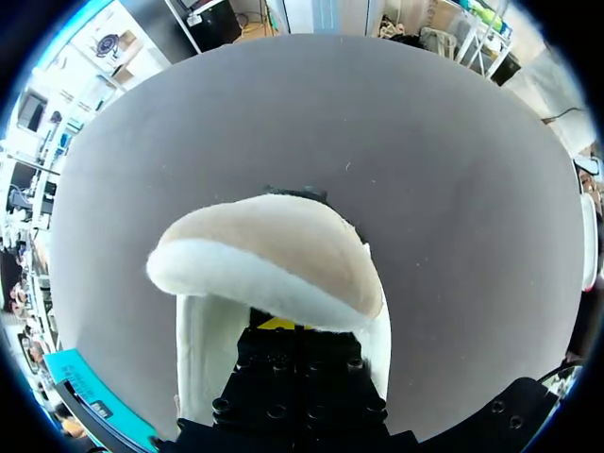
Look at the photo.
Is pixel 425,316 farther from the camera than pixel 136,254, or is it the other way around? Pixel 136,254.
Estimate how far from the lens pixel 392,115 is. Roughly 0.148 meters.
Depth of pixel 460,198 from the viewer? Roughly 0.132 meters.
